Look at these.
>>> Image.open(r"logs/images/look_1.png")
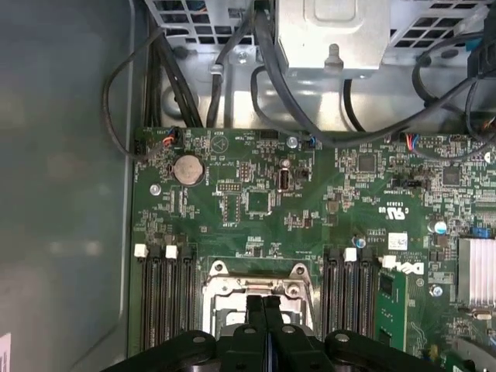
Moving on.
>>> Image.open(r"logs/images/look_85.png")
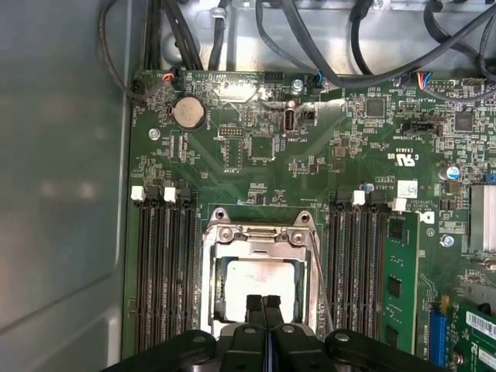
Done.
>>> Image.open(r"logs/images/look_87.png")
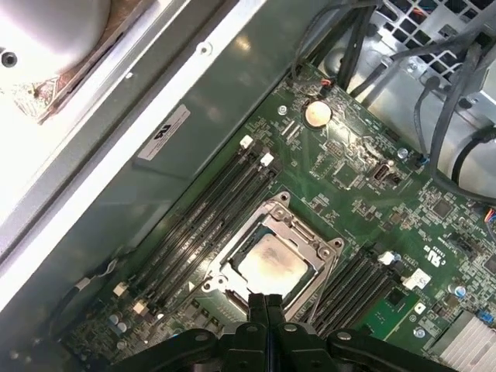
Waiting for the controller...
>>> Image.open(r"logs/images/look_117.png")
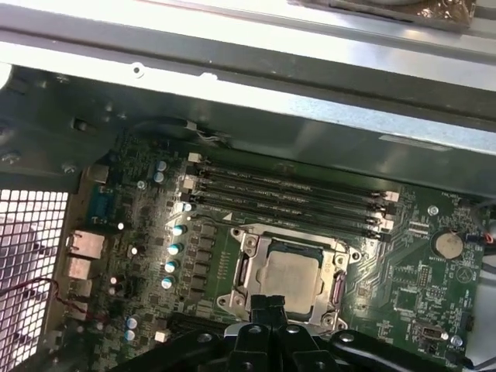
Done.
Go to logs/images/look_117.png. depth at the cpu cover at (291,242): 23.3 cm
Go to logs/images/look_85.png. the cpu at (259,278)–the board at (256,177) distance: 6.4 cm
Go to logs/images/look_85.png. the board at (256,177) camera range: 20.3 cm
